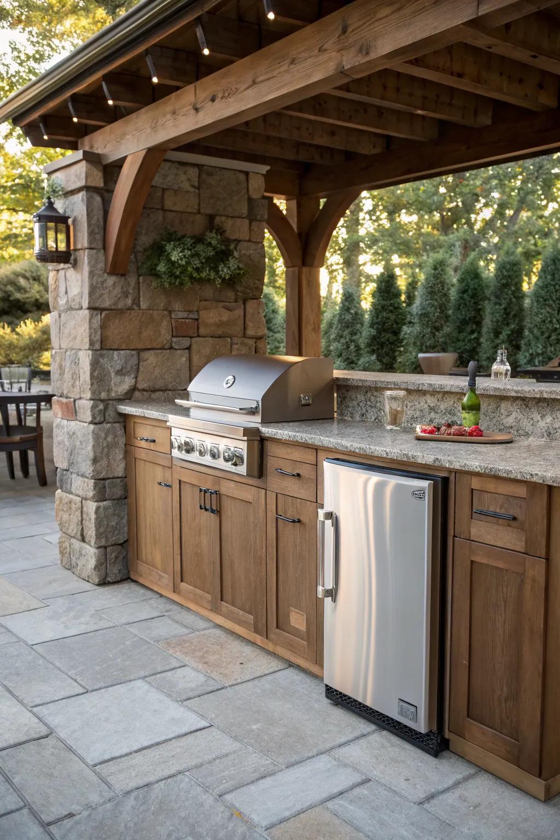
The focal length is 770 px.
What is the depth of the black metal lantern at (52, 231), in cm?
405.5
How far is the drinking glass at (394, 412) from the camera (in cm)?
304.1
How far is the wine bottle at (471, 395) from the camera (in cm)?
283.2
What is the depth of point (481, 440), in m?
2.678
